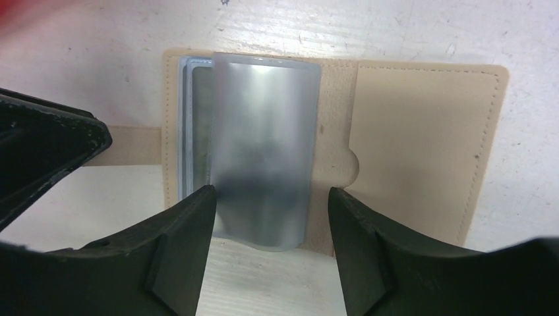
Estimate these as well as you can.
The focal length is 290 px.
**Question:** What lateral offset do the fingertips have to make up to be aligned with the tan card holder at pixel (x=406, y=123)? Give it in meters.
**Answer:** It comes to 0.069 meters to the right.

**Question:** What is the forward (approach-axis) distance from the jaw tips to the tan card holder? Give it in meters.
**Answer:** 0.024 meters forward.

